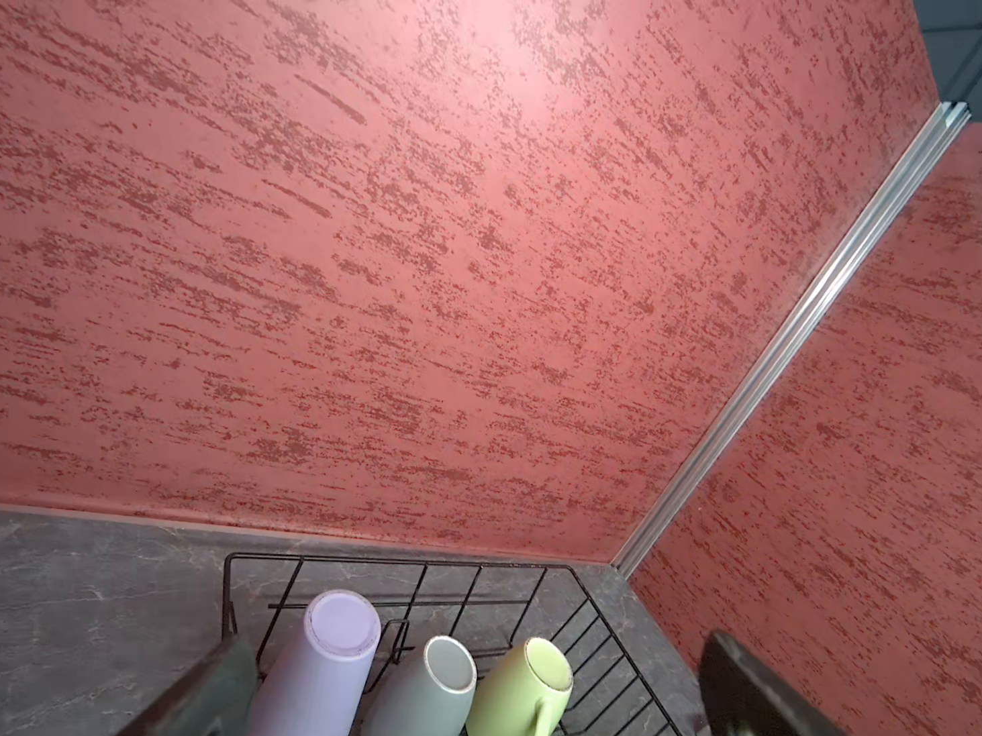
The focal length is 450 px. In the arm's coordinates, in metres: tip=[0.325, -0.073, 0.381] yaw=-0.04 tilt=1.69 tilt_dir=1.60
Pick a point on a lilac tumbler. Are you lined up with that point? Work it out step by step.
Lilac tumbler: at (311, 696)
Going straight down, the gripper lands: below the image
Error right in the image ~ -0.008 m
Error up in the image ~ 0.170 m
Image right, in the arm's axes = (cos(yaw), sin(yaw)) = (cos(-0.04), sin(-0.04)) = (0.999, -0.040)
Image up, in the arm's axes = (-sin(yaw), cos(yaw)) = (0.040, 0.999)
Move = error right * image right + error up * image up = -0.008 * (0.999, -0.040) + 0.170 * (0.040, 0.999) = (-0.001, 0.170) m
Target = tip + move = (0.325, -0.073) + (-0.001, 0.170) = (0.324, 0.097) m
Distance to move = sqrt((-0.001)**2 + 0.170**2) = 0.170 m
Lined up (within 0.02 m)? 0.170 >= 0.02, so no
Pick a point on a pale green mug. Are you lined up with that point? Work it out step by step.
Pale green mug: at (512, 702)
Going straight down, the gripper lands: below the image
Error right in the image ~ 0.177 m
Error up in the image ~ 0.250 m
Image right, in the arm's axes = (cos(yaw), sin(yaw)) = (cos(-0.04), sin(-0.04)) = (0.999, -0.040)
Image up, in the arm's axes = (-sin(yaw), cos(yaw)) = (0.040, 0.999)
Move = error right * image right + error up * image up = 0.177 * (0.999, -0.040) + 0.250 * (0.040, 0.999) = (0.187, 0.243) m
Target = tip + move = (0.325, -0.073) + (0.187, 0.243) = (0.512, 0.170) m
Distance to move = sqrt(0.187**2 + 0.243**2) = 0.307 m
Lined up (within 0.02 m)? 0.307 >= 0.02, so no
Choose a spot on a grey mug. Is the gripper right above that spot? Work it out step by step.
Grey mug: at (415, 719)
Going straight down, the gripper lands: below the image
Error right in the image ~ 0.080 m
Error up in the image ~ 0.198 m
Image right, in the arm's axes = (cos(yaw), sin(yaw)) = (cos(-0.04), sin(-0.04)) = (0.999, -0.040)
Image up, in the arm's axes = (-sin(yaw), cos(yaw)) = (0.040, 0.999)
Move = error right * image right + error up * image up = 0.080 * (0.999, -0.040) + 0.198 * (0.040, 0.999) = (0.088, 0.195) m
Target = tip + move = (0.325, -0.073) + (0.088, 0.195) = (0.413, 0.122) m
Distance to move = sqrt(0.088**2 + 0.195**2) = 0.214 m
Lined up (within 0.02 m)? 0.214 >= 0.02, so no
